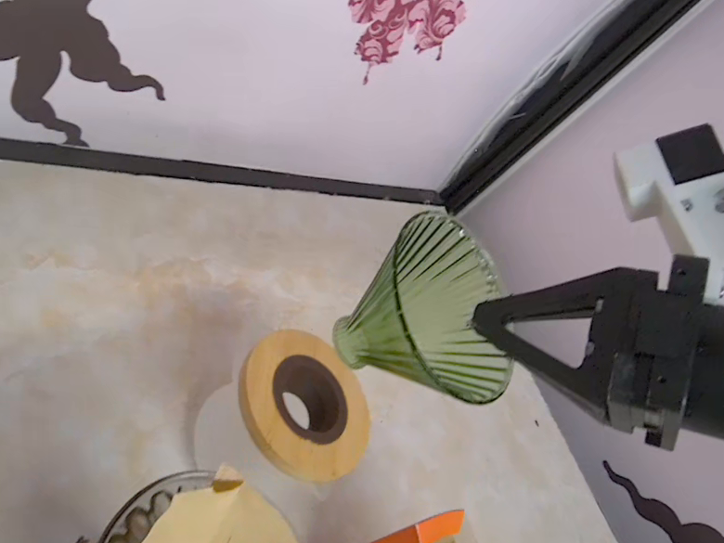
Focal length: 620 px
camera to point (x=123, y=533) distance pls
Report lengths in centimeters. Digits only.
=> 23.2
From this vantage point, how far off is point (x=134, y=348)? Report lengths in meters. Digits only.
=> 0.464
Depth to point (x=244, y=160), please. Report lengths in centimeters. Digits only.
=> 69.5
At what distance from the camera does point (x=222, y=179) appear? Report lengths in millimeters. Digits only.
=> 659
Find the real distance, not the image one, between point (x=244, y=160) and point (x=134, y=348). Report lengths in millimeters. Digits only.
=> 293
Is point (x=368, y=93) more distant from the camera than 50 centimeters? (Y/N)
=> Y
